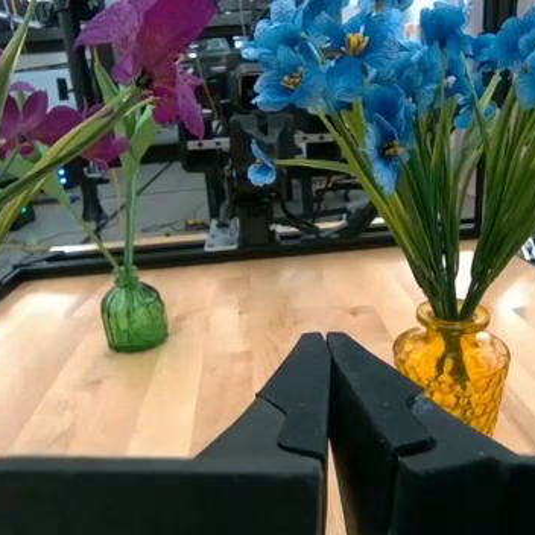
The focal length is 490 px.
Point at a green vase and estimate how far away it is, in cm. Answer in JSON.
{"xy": [132, 306], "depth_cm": 50.5}
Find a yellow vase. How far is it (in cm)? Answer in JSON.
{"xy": [450, 356], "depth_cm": 30.5}
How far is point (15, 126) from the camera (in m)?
0.19
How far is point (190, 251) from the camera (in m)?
0.78
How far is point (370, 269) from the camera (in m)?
0.68
